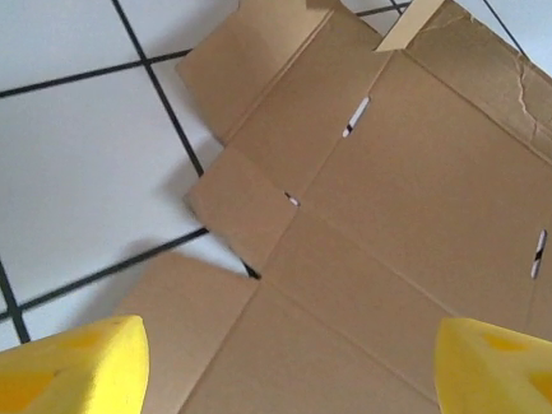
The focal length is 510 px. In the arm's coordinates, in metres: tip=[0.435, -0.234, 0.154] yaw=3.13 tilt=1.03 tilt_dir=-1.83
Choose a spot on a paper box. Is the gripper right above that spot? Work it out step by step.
Paper box: at (426, 195)
Spot straight below the gripper: (160, 399)
Gap right in the image ~ 0.147 m
Gap up in the image ~ 0.118 m
Image right, in the arm's axes = (cos(yaw), sin(yaw)) = (cos(3.13), sin(3.13)) = (-1.000, 0.012)
Image up, in the arm's axes = (-sin(yaw), cos(yaw)) = (-0.012, -1.000)
Move = gap right * image right + gap up * image up = 0.147 * (-1.000, 0.012) + 0.118 * (-0.012, -1.000) = (-0.148, -0.116) m
New position = tip + move = (0.435, -0.234) + (-0.148, -0.116) = (0.287, -0.350) m
Length of the move = sqrt((-0.148)**2 + (-0.116)**2) = 0.188 m
Lined up (within 0.02 m)? 0.188 >= 0.02, so no
